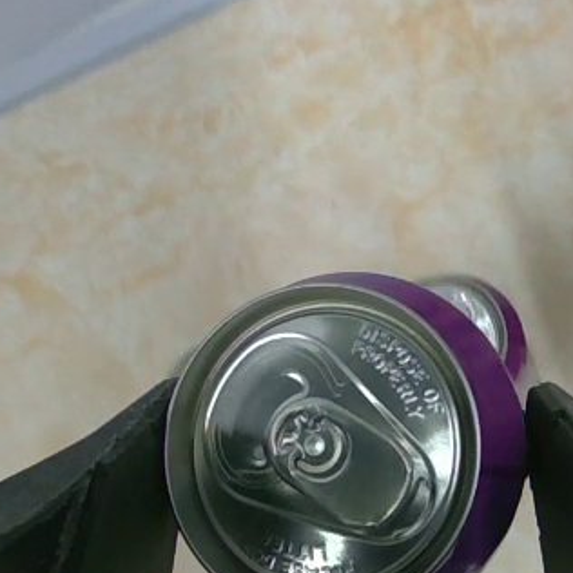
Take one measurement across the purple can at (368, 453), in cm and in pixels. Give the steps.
Actual size: about 6.0 cm
Opposite edges: (165, 453), (526, 453)
Size in pixels = 526 - 165 = 361 px
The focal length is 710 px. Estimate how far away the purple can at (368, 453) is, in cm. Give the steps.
Depth = focal length * actual size / size in pixels = 710 * 6.0 / 361 = 11.8 cm
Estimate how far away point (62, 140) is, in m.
0.533
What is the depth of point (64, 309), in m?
0.488
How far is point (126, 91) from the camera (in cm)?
52.6
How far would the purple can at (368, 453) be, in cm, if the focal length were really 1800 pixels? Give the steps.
Depth = focal length * actual size / size in pixels = 1800 * 6.0 / 361 = 29.9 cm
